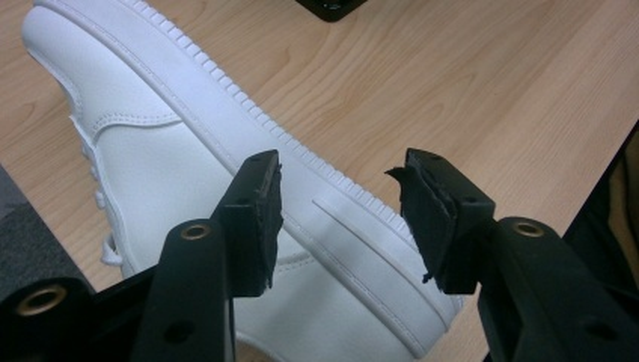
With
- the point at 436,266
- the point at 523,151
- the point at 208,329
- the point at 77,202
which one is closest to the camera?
the point at 208,329

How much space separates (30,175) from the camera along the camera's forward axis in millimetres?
223

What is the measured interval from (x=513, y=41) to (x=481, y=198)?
0.980 ft

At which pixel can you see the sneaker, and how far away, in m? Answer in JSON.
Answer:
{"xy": [187, 174], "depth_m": 0.152}

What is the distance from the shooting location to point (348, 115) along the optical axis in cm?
25.9

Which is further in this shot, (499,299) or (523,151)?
(523,151)

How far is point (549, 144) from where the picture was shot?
10.19 inches

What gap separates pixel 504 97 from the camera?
0.903 ft

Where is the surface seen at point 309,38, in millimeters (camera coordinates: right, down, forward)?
(-9, -127, 290)

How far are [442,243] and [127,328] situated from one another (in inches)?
2.85

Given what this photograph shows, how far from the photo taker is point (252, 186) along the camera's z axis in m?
0.086

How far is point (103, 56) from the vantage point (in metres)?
0.151

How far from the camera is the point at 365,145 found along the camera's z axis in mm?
249

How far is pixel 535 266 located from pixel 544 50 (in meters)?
0.325

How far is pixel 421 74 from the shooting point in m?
0.281

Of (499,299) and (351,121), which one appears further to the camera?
(351,121)

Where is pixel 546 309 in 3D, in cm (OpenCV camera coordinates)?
(3.6, 2.0, 5.1)

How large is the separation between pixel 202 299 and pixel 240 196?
0.098 ft
